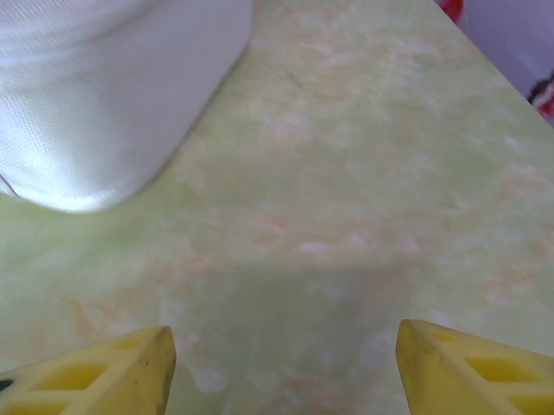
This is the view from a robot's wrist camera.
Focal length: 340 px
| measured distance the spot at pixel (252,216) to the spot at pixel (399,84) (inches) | 6.8 |
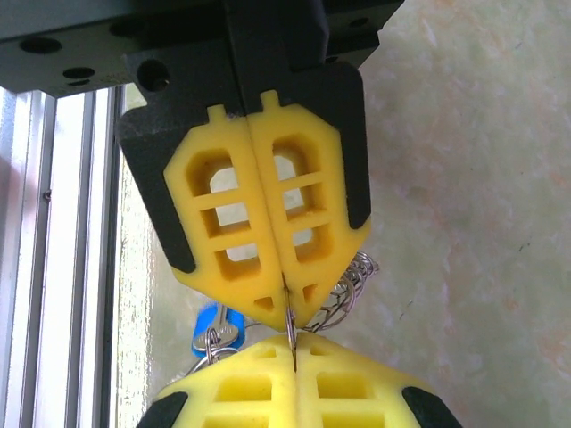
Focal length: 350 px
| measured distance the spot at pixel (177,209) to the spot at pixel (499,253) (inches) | 11.8 |
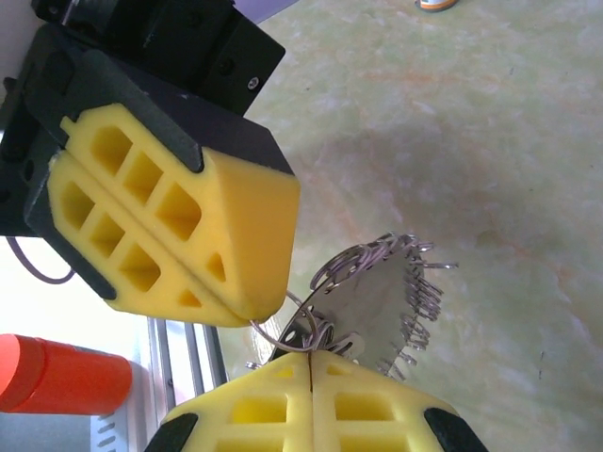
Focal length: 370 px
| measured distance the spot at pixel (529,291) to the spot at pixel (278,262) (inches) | 9.6 |
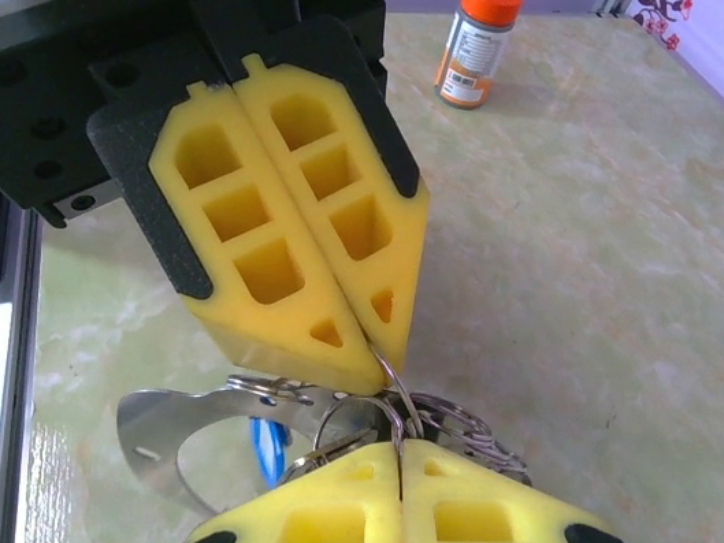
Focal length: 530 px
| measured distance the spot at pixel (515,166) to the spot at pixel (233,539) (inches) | 18.2 |
